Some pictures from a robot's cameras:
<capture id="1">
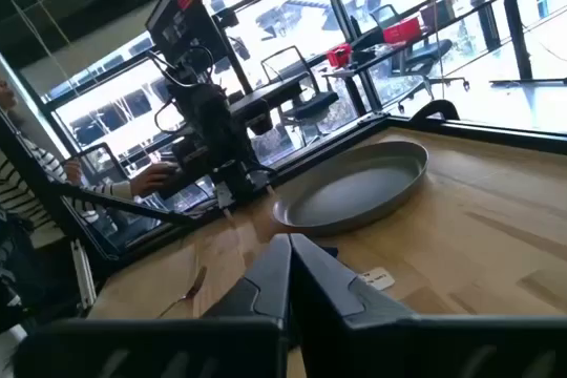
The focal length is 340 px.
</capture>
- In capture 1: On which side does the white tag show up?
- Right
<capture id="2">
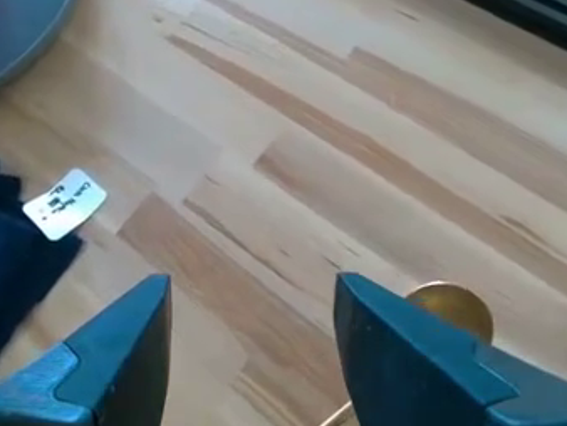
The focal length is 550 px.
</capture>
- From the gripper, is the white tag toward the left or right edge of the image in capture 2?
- Left
